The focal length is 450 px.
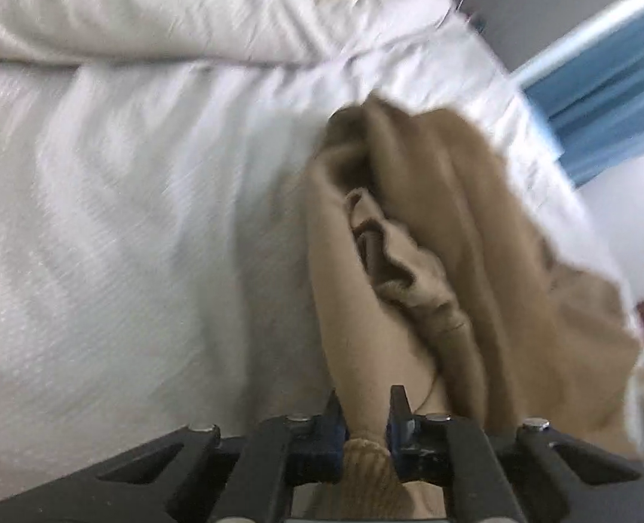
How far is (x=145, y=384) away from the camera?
23.3 centimetres

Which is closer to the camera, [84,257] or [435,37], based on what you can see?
[84,257]

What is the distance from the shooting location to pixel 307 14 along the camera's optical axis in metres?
0.412

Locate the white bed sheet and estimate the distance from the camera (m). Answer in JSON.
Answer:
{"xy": [70, 246], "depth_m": 0.237}

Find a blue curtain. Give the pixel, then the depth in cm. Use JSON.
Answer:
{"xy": [609, 66], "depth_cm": 174.5}

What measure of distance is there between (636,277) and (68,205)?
8.776 ft

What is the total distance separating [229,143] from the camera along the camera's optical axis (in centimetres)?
35.1

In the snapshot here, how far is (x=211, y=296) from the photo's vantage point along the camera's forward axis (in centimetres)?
28.5

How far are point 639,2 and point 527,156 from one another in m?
1.198

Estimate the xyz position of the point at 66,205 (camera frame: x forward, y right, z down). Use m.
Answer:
(0.245, -0.160, -0.037)

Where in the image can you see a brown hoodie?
(460, 251)

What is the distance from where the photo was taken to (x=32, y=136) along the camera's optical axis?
0.246 metres

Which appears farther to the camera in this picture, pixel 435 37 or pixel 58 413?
pixel 435 37

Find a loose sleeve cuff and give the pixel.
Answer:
(405, 275)

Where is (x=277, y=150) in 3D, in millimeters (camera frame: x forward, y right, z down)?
(386, -40, -98)

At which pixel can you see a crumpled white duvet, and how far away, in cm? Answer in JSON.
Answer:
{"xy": [100, 6], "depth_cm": 25.3}

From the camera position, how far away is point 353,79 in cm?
54.5

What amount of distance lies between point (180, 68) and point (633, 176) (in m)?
2.362

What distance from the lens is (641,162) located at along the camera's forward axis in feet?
6.081

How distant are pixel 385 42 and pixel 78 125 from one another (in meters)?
0.477

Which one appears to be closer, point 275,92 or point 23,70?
point 23,70

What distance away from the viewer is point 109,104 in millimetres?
291
